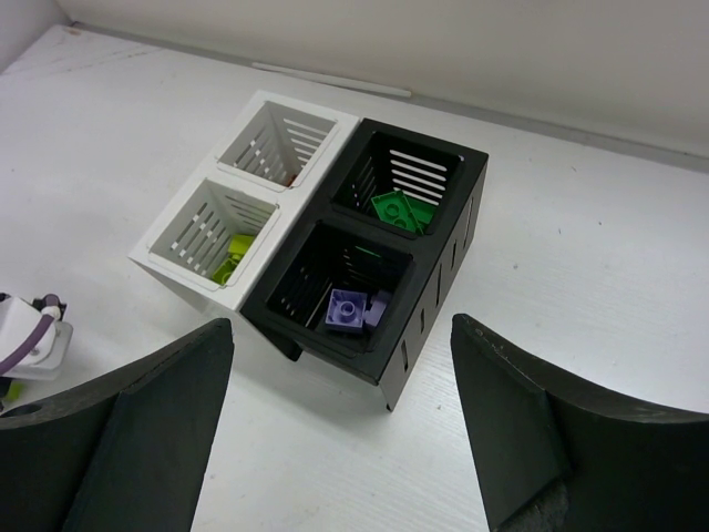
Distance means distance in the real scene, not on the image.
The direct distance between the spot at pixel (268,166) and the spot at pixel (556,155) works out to 30.8 centimetres.
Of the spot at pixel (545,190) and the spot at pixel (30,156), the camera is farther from the spot at pixel (30,156).
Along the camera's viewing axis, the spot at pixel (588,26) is 40.2 centimetres out.
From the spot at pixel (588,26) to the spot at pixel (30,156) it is 69.3 centimetres.
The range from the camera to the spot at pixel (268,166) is 42.9 centimetres.
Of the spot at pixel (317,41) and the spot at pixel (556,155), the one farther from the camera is the spot at pixel (317,41).
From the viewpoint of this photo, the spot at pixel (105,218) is 52.3 centimetres away.
